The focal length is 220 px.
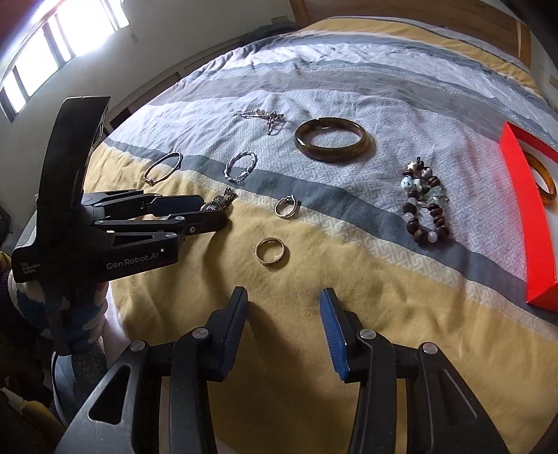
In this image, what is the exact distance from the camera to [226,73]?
525mm

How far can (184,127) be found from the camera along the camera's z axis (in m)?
0.32

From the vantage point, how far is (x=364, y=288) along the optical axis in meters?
0.12

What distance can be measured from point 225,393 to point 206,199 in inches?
6.65

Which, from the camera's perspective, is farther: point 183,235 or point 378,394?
point 183,235

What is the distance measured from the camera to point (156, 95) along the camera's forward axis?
3.388ft

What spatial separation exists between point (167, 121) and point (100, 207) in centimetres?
36.8

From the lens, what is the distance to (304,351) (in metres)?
0.11

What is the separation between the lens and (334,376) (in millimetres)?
97

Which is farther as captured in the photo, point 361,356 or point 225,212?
point 225,212

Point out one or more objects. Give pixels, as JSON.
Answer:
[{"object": "amber bangle", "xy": [546, 182]}, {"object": "gold ring", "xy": [270, 250]}]

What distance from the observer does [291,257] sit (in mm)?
143

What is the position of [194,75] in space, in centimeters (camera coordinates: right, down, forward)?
(-36.4, -66.4, 63.4)

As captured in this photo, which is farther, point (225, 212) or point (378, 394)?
point (225, 212)

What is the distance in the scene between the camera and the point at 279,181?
7.20 inches

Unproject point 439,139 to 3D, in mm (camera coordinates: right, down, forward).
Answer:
(167, -106, 168)

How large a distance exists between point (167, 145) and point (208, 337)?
350 millimetres

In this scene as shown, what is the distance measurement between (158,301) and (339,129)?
0.24 metres
